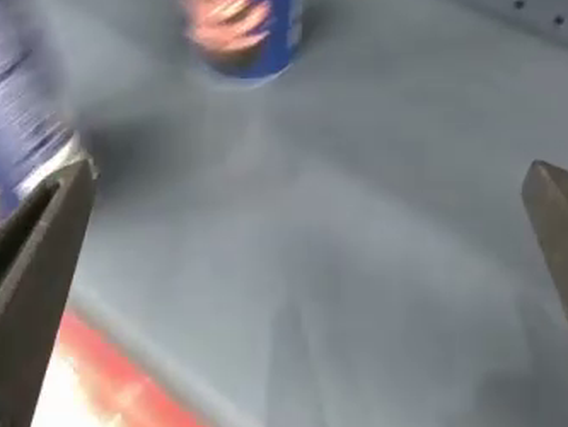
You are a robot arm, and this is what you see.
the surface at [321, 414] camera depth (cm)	22.4
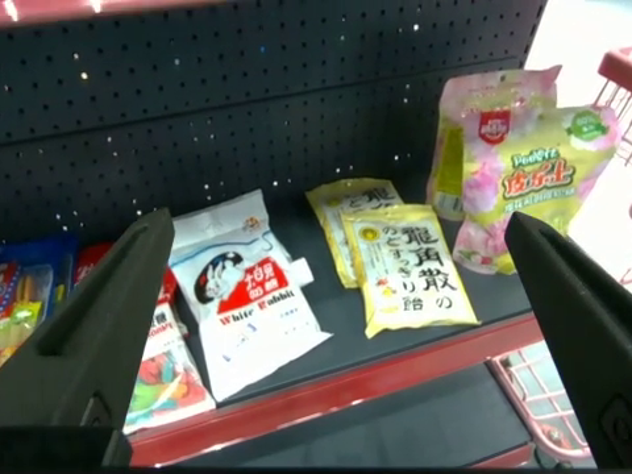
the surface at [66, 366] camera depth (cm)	7.4
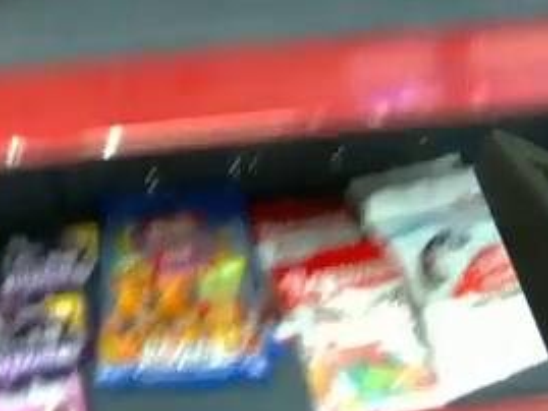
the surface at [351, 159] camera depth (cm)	79.2
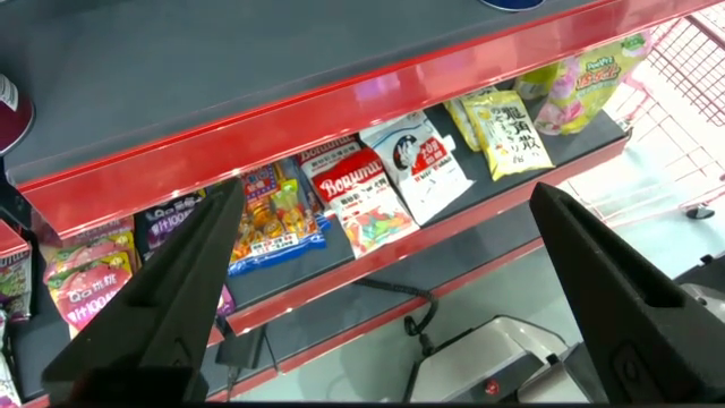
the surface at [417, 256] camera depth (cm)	105.0
